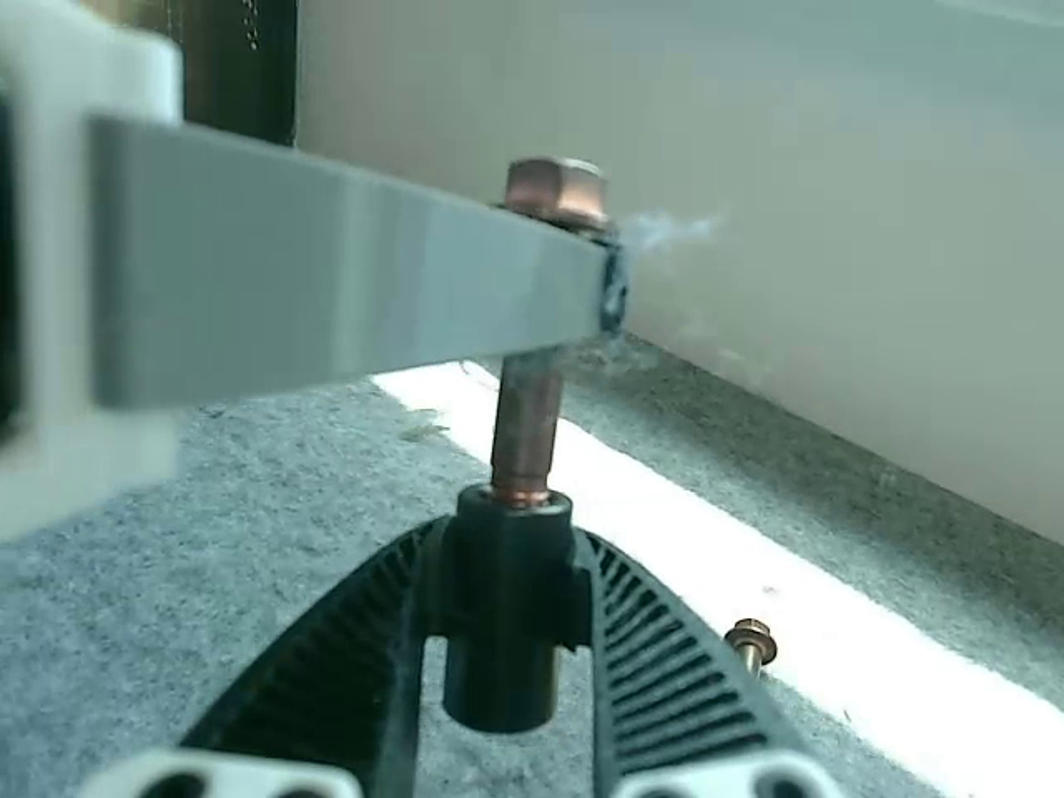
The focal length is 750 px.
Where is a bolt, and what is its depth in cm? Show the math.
Location: (752, 640)
Edge pixels: (738, 621), (768, 663)
Span in pixels = sqrt((768 - 738)**2 + (663 - 621)**2) = 52 px
Physical span ~ 2.0 cm
Distance from the camera = focal length * physical span / span in pixels = 750 * 2.0 / 52 = 28.8 cm
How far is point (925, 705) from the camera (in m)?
0.296
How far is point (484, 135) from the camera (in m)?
0.590
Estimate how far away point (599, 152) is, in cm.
53.0
